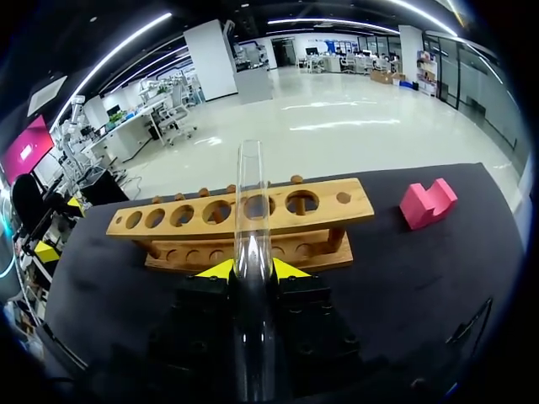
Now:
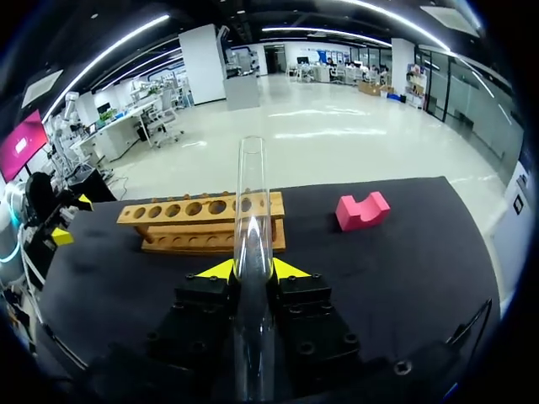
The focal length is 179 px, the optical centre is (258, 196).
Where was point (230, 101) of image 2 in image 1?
[242, 95]
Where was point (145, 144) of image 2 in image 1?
[157, 142]
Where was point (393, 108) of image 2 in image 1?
[406, 96]
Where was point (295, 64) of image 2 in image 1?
[304, 55]
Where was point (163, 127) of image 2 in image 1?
[175, 124]
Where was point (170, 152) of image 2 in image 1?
[183, 149]
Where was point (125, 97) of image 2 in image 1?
[134, 98]
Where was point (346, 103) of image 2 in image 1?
[360, 93]
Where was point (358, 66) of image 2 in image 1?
[367, 54]
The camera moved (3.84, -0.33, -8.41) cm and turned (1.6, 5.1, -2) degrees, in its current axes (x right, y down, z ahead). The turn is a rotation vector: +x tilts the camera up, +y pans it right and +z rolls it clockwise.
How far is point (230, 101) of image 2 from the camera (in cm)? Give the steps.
In image 1: (242, 95)
Lens distortion: too large to triangulate
Depth ≈ 333.0 cm
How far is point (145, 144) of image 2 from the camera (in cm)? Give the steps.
In image 1: (157, 142)
Lens distortion: too large to triangulate
Depth ≈ 292.6 cm
